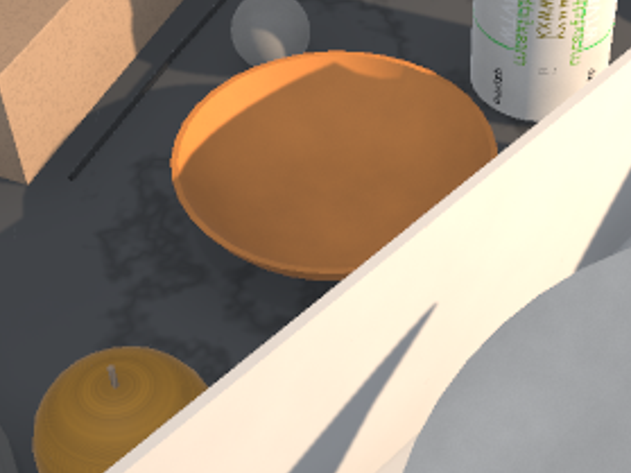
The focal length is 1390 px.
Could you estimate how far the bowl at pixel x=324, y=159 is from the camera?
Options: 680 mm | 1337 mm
680 mm
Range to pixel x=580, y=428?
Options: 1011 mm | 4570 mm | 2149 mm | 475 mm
475 mm
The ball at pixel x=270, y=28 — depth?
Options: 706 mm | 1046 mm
706 mm
